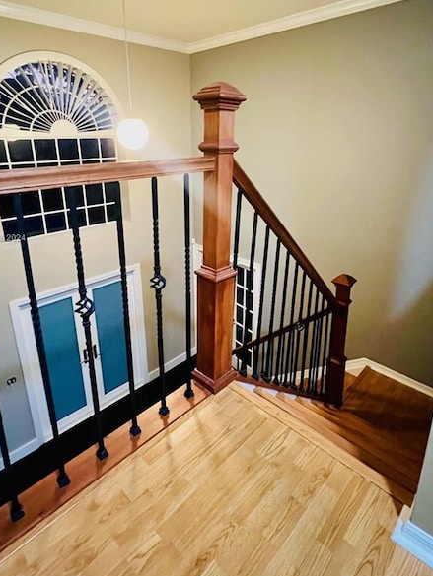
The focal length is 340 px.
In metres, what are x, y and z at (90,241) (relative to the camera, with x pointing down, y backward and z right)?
(-0.59, -3.95, -1.50)

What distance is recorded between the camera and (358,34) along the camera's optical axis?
2637 mm

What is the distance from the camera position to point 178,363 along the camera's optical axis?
5489 millimetres

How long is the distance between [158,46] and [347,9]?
2.21m

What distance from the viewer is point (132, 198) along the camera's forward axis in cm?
413

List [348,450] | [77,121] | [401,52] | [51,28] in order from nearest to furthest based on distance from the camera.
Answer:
[348,450], [401,52], [51,28], [77,121]

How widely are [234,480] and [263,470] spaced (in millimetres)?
120

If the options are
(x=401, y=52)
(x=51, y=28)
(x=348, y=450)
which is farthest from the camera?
(x=51, y=28)

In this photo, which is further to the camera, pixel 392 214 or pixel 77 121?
pixel 77 121

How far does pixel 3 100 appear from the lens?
9.63 feet

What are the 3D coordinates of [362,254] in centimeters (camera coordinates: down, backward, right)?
(-35, -322, 138)

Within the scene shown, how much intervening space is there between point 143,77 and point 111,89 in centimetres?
45

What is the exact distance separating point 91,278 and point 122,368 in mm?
1515

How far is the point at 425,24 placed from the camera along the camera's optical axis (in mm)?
2303

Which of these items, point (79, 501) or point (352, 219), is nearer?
point (79, 501)

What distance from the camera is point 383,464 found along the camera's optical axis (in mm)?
1485

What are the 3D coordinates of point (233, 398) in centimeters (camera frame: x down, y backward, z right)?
(47, -160, 7)

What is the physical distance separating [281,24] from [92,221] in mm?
2934

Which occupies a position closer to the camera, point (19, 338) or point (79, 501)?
point (79, 501)

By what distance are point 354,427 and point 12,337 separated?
327cm

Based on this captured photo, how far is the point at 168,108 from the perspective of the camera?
4.08 metres

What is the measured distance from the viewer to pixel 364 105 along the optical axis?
279cm

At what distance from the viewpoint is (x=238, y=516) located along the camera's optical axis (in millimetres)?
1218
